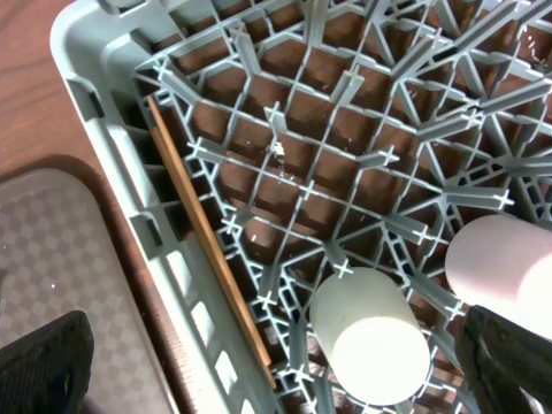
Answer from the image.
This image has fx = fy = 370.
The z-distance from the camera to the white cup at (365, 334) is 222 mm.
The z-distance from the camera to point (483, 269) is 254 mm.
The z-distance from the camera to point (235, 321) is 311 mm.
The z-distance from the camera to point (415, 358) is 221 mm.
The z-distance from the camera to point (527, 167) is 283 mm.
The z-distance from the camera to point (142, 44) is 289 mm.
